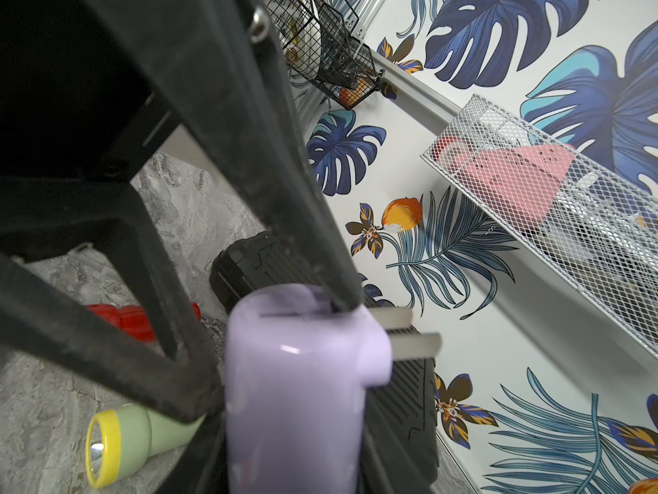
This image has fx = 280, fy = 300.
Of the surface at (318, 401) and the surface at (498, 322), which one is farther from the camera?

That would be the surface at (498, 322).

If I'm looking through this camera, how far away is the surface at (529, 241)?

15.6 inches.

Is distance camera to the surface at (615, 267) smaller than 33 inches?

yes

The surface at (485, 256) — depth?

Its depth is about 21.5 inches.

